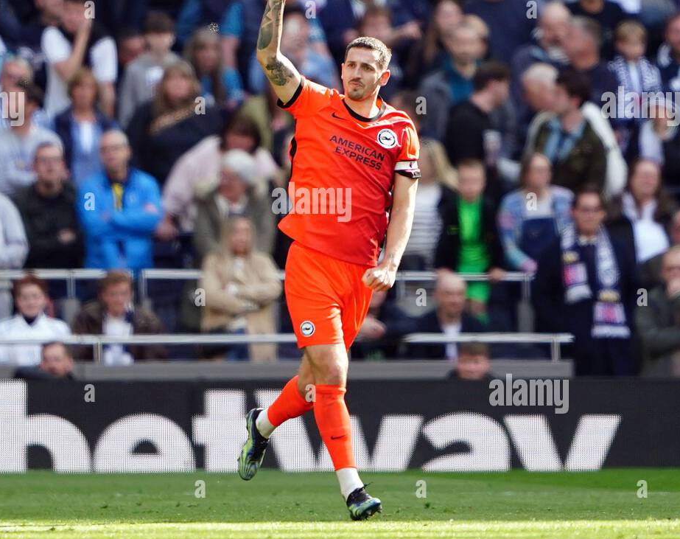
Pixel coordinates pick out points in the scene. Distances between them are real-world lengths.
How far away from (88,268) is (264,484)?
3307 millimetres

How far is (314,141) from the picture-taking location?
952cm

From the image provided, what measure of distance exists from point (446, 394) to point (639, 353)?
1.95m

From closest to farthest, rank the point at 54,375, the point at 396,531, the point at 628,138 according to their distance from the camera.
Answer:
the point at 396,531, the point at 54,375, the point at 628,138

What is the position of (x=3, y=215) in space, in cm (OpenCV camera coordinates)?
(-273, -44, 1452)

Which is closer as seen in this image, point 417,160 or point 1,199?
point 417,160

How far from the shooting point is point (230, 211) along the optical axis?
14.6 meters

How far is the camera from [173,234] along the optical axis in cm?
1504

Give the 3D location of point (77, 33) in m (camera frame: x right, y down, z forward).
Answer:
(-2.30, -2.07, 15.70)

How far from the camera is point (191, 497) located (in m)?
11.2

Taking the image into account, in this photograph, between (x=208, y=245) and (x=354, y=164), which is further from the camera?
(x=208, y=245)

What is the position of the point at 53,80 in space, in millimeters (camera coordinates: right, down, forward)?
(-2514, -1654, 15693)

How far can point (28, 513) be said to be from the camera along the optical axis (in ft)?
32.4

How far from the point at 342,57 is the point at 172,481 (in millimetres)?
5031

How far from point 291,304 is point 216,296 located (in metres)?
4.94

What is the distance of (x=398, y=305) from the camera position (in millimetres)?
14853

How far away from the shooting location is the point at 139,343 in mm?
14068

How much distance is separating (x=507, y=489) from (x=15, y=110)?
5.64 metres

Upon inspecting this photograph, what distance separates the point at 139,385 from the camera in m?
13.6

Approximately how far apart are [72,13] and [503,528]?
27.4 feet

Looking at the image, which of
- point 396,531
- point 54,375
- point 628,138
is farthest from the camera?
point 628,138

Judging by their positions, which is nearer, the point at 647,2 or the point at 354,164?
the point at 354,164

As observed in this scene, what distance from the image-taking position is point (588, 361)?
14808 millimetres
